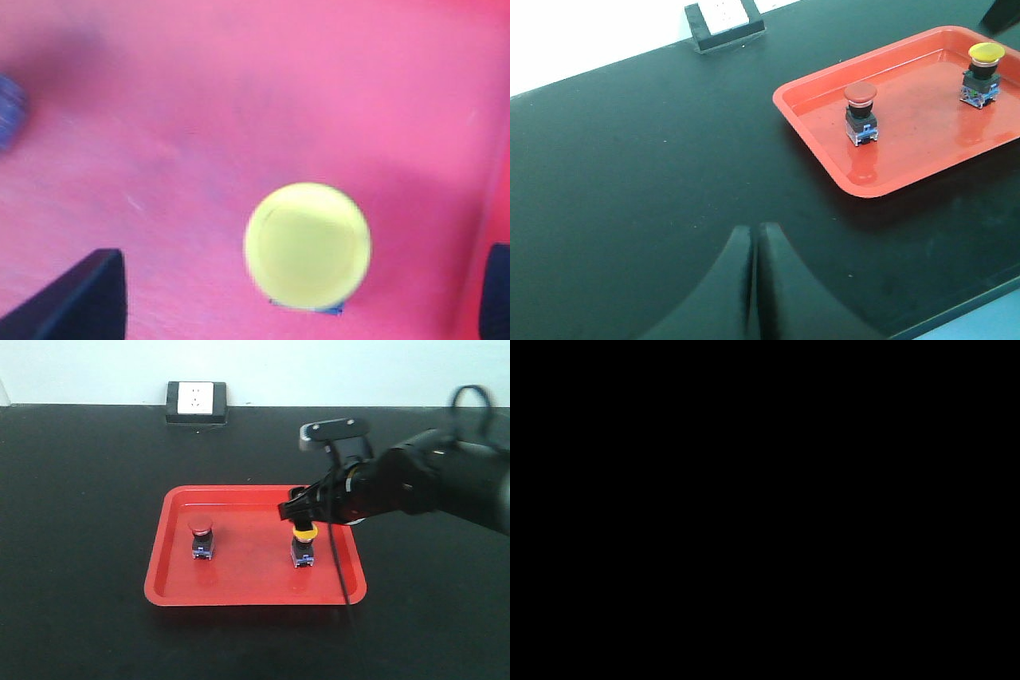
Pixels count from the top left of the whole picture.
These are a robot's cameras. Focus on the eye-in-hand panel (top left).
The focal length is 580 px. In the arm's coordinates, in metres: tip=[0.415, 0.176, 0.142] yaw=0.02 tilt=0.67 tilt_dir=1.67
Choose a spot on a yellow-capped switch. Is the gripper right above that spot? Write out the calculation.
Yellow-capped switch: at (307, 245)
Going straight down, the gripper lands at: (314, 301)
Error right in the image: about -0.003 m
Error up in the image: about 0.018 m
Image right, in the arm's axes = (cos(yaw), sin(yaw)) = (cos(0.02), sin(0.02)) = (1.000, 0.020)
Image up, in the arm's axes = (-sin(yaw), cos(yaw)) = (-0.020, 1.000)
Move = error right * image right + error up * image up = -0.003 * (1.000, 0.020) + 0.018 * (-0.020, 1.000) = (-0.003, 0.018) m
New position = tip + move = (0.415, 0.176) + (-0.003, 0.018) = (0.412, 0.194) m
Length of the move = sqrt((-0.003)^2 + 0.018^2) = 0.018 m
Lined up (within 0.02 m)? 0.018 < 0.02, so yes
